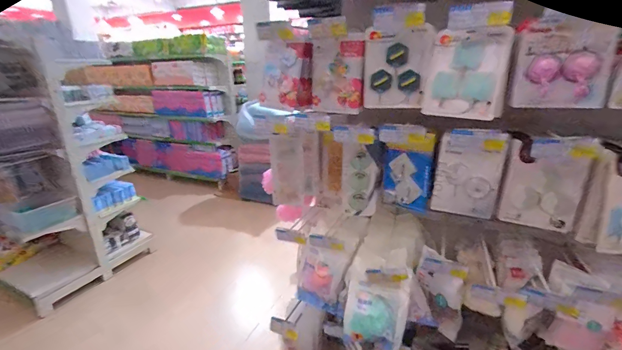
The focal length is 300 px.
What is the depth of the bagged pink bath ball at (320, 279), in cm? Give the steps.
Endpoints: (327, 248), (315, 307)
Physical size: about 17.4 cm
Size in pixels = sqrt((327 - 315)^2 + (307 - 248)^2) = 60 px
Distance from the camera = focal length * physical size / size in pixels = 300 * 17.4 / 60 = 87.0 cm
